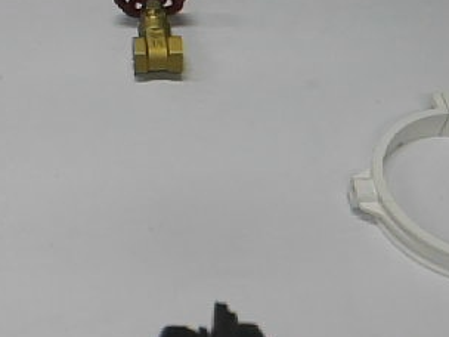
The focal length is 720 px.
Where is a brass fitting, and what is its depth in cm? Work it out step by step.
Pixel: (158, 50)
Edge pixels: (139, 36), (177, 36)
Size in the image = 177 - 139 = 38 px
Actual size ≈ 2.6 cm
Depth = focal length · actual size / size in the image = 720 · 2.6 / 38 = 49.3 cm
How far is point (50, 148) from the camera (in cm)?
45.1
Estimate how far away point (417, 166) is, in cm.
46.1
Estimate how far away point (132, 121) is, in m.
0.469
